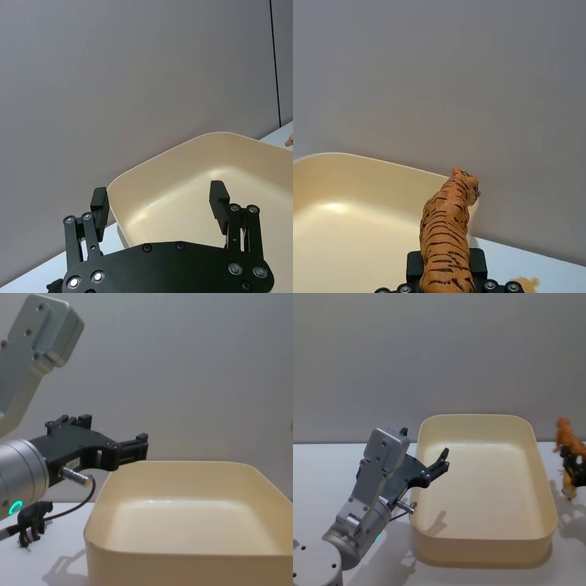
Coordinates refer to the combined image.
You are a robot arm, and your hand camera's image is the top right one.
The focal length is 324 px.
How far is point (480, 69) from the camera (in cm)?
31.0
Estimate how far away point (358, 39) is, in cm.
34.4
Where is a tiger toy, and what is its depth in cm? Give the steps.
Pixel: (448, 242)
Edge pixels: (420, 246), (469, 249)
Size in the image = √((469 − 420)² + (249 − 246)²) = 49 px
Physical size ≈ 2.4 cm
Depth = focal length × physical size ÷ size in the image = 324 × 2.4 ÷ 49 = 15.9 cm
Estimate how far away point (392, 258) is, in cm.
37.8
